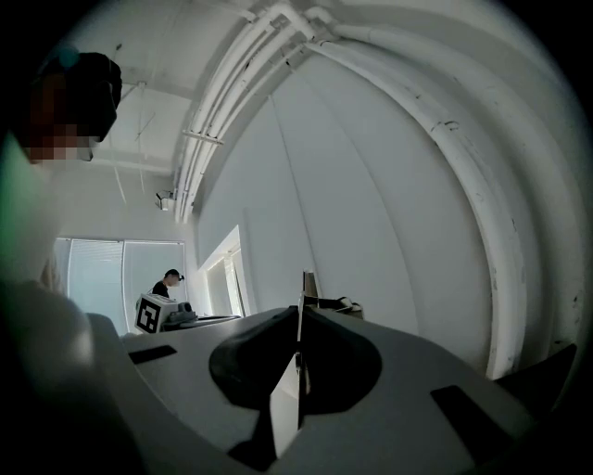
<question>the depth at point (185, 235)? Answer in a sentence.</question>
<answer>The z-distance from the camera to point (185, 235) is 243.7cm.</answer>
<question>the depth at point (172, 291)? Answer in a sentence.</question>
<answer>The z-distance from the camera to point (172, 291) is 197.0cm.</answer>
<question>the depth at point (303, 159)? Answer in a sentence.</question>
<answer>The z-distance from the camera to point (303, 159) is 60.2cm.</answer>
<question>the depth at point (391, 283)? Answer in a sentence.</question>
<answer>The z-distance from the camera to point (391, 283) is 34.7cm.</answer>
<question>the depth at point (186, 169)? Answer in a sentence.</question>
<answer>The z-distance from the camera to point (186, 169) is 139.6cm.</answer>
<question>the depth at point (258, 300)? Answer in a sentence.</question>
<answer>The z-distance from the camera to point (258, 300) is 78.6cm.</answer>
